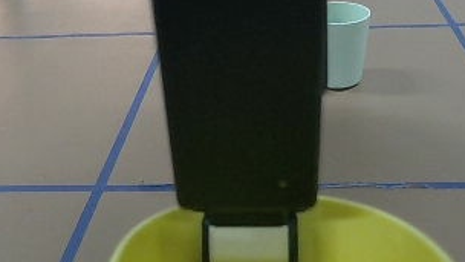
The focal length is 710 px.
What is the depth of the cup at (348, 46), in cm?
83.4
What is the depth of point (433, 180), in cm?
62.9
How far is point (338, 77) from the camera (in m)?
0.806
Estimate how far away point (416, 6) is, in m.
1.065
